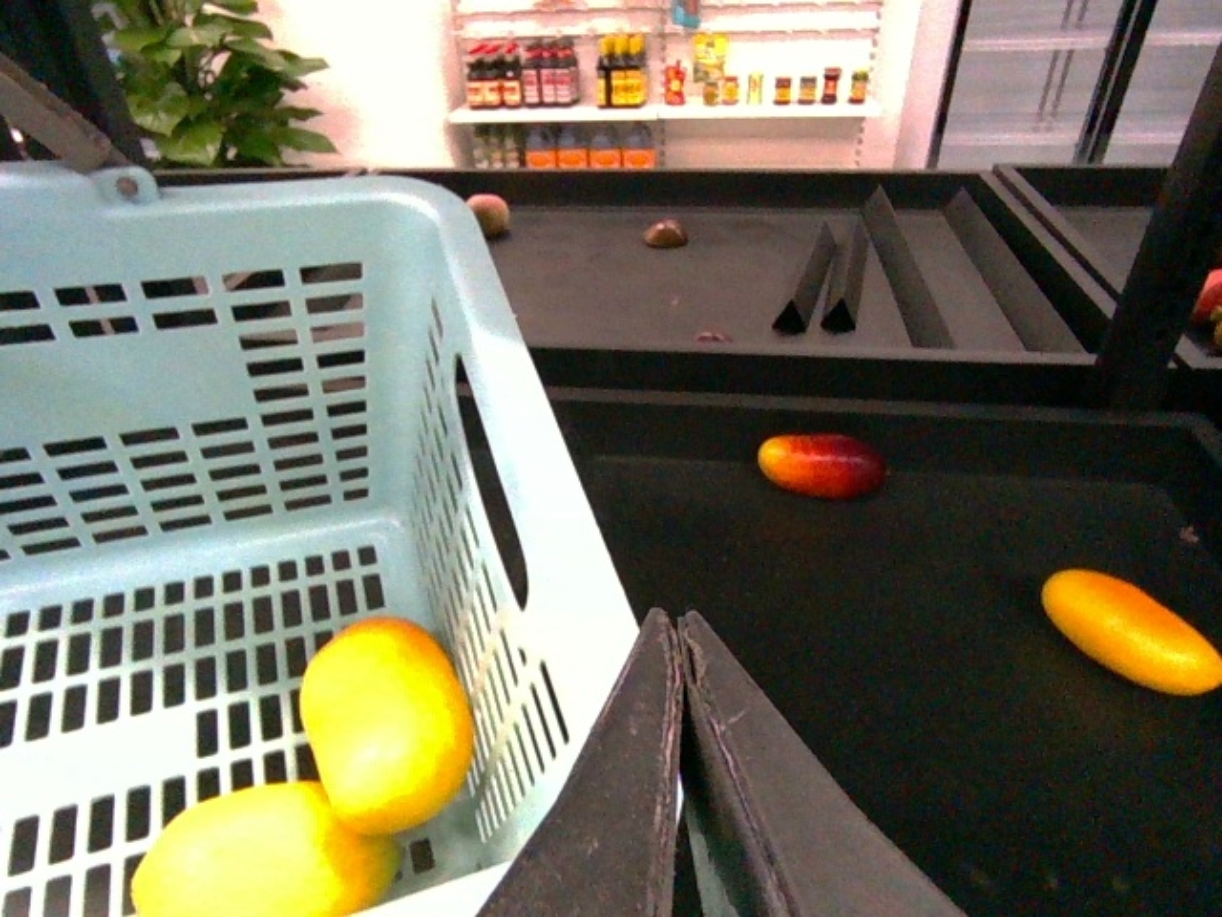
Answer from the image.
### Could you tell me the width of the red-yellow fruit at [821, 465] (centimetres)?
7 centimetres

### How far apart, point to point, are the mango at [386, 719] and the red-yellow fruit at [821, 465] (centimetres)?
55 centimetres

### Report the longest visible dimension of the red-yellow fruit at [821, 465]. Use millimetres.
122 millimetres

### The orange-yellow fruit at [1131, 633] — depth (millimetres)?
554 millimetres

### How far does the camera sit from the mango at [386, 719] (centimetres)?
29 centimetres

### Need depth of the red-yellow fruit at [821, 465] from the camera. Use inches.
29 inches

